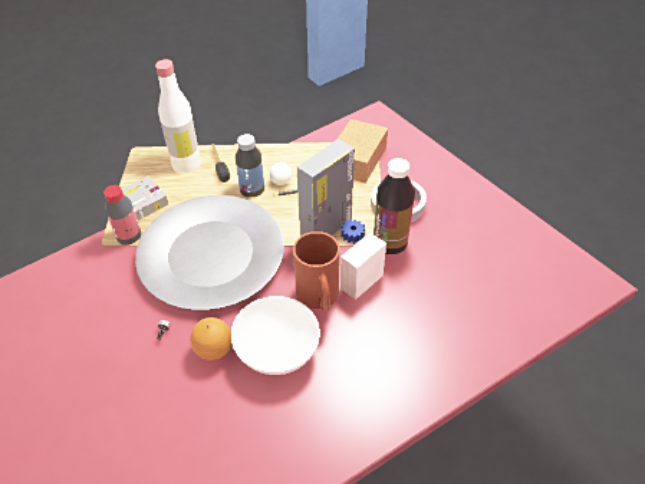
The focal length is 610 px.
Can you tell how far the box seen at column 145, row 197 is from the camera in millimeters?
~1104 millimeters
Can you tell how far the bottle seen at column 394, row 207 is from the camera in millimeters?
~961 millimeters
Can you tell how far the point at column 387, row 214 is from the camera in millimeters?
~977 millimeters
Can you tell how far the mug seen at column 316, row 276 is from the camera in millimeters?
~913 millimeters
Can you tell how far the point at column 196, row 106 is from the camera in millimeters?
~2441 millimeters
